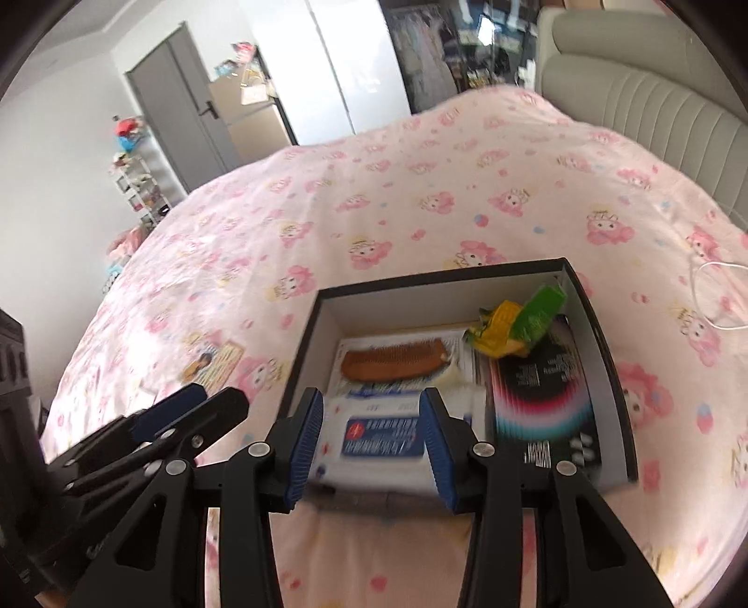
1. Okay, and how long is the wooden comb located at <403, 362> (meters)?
It's 0.125 m long.
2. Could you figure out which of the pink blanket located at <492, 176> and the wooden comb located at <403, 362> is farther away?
The pink blanket lies farther out.
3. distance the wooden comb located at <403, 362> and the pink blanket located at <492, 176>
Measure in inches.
I'd say 18.6 in.
